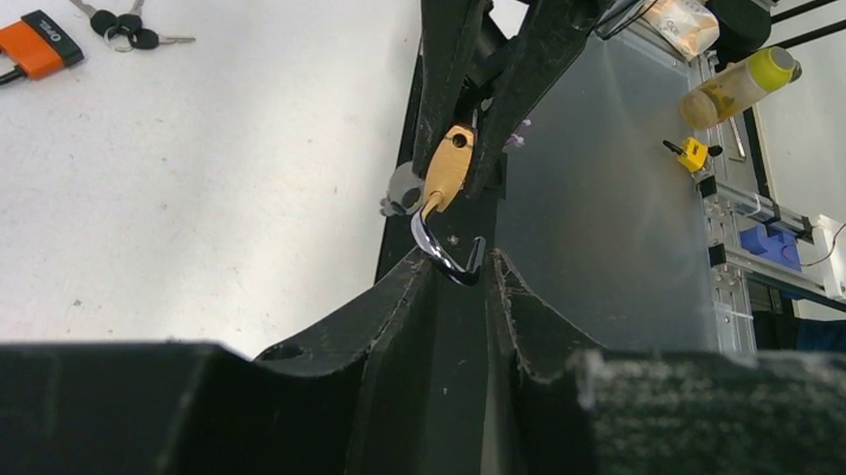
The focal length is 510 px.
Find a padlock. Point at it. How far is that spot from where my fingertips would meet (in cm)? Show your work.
Where the fingertips would meet: at (460, 255), depth ≈ 14.9 cm
Padlock: at (32, 42), depth ≈ 40.7 cm
Forward = object depth − fingertip depth = 40.7 − 14.9 = 25.8 cm
Right of the fingertips ≈ -35.3 cm
Down from the fingertips ≈ -14.1 cm
Straight-line distance = √(forward² + right² + down²) = √(25.8² + (-35.3)² + (-14.1)²) = 45.9 cm
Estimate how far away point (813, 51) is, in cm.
236.5
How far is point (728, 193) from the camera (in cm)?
83.5
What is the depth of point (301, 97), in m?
0.533
